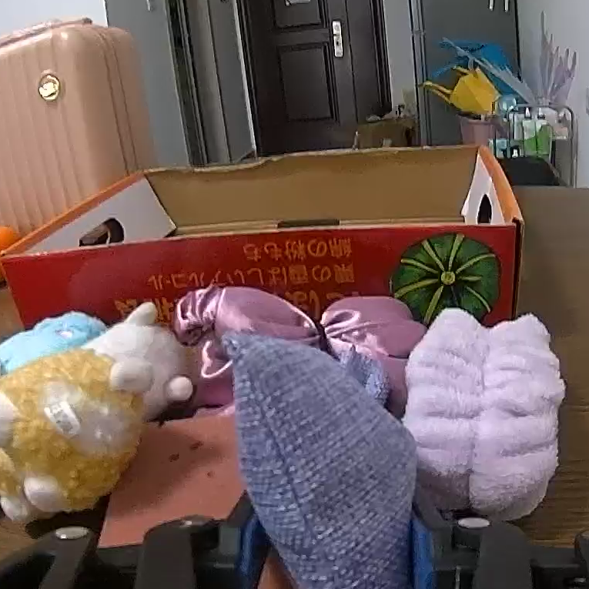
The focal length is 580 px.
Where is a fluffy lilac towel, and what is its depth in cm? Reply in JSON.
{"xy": [481, 415], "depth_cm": 19.7}
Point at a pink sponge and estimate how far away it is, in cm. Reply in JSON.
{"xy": [188, 485], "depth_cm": 19.1}
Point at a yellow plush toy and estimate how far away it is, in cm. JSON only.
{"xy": [57, 430], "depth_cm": 16.6}
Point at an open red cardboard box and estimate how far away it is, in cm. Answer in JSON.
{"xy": [256, 268], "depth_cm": 30.9}
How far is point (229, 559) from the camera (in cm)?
9.4
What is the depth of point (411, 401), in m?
0.205
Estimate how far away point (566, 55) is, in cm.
179.0
